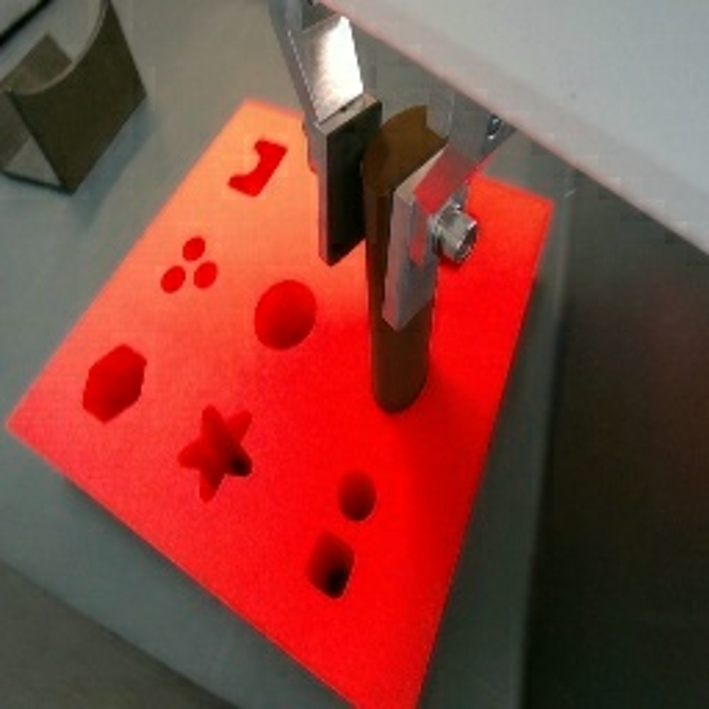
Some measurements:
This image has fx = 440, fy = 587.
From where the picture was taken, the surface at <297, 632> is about 17.2 cm away.
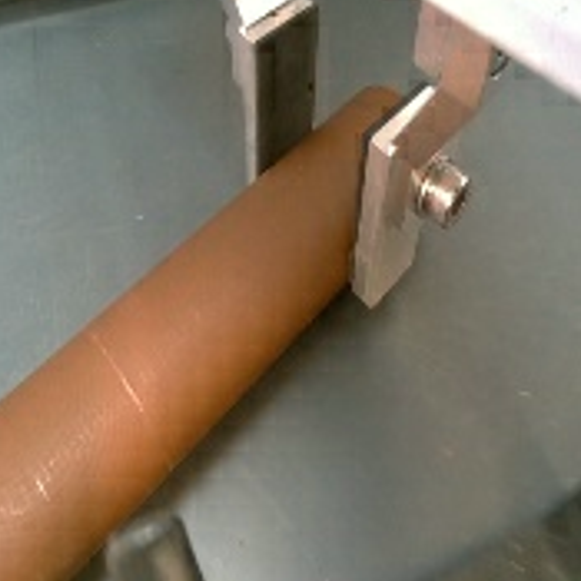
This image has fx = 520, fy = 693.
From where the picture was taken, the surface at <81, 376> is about 11.5 cm away.
